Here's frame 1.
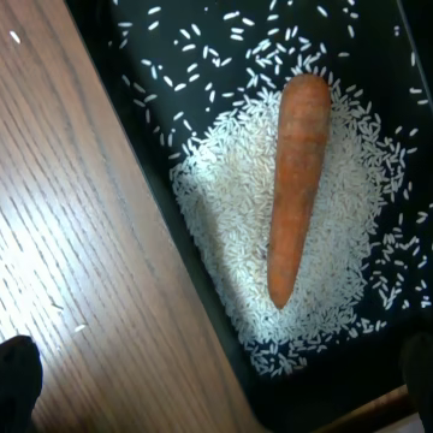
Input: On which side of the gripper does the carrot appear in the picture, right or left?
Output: Right.
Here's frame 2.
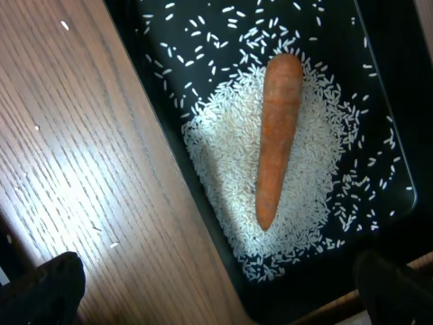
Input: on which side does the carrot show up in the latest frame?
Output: Right.
